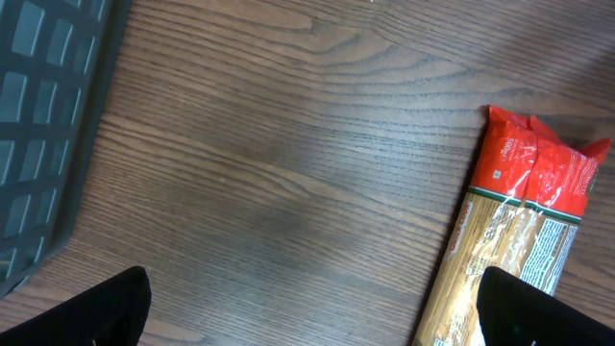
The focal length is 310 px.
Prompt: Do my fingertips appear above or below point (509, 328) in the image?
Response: Above

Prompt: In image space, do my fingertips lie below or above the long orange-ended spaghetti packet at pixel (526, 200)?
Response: Below

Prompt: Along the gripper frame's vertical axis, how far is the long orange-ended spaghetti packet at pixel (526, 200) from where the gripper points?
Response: 4.4 cm down

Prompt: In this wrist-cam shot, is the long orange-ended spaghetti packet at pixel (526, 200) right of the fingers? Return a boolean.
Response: True

